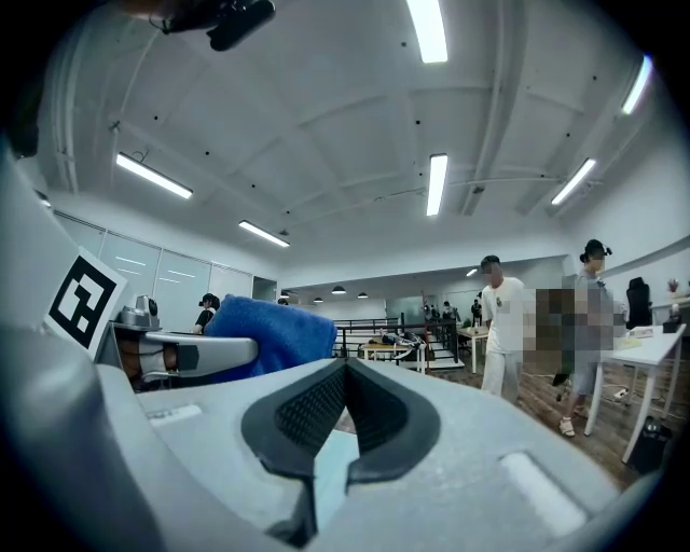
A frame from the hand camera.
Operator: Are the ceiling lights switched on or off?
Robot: Switched on
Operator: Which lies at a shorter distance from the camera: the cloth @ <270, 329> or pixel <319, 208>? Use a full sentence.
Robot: The nearer to the camera, of the cloth @ <270, 329> and pixel <319, 208>, is the cloth @ <270, 329>.
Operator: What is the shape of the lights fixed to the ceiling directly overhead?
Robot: They are long, thin rectangles.
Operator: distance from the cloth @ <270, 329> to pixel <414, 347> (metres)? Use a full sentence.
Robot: Measured in 3D, the distance from the cloth @ <270, 329> to pixel <414, 347> is 2.45 m.
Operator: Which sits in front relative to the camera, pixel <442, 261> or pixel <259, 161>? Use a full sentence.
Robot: In this photo, of pixel <442, 261> and pixel <259, 161>, the one closer to the camera is pixel <259, 161>.
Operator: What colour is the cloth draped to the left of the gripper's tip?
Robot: The cloth is blue.
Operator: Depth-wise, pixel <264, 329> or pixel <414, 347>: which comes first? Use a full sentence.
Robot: Of pixel <264, 329> and pixel <414, 347>, the lower depth value goes to pixel <264, 329>.
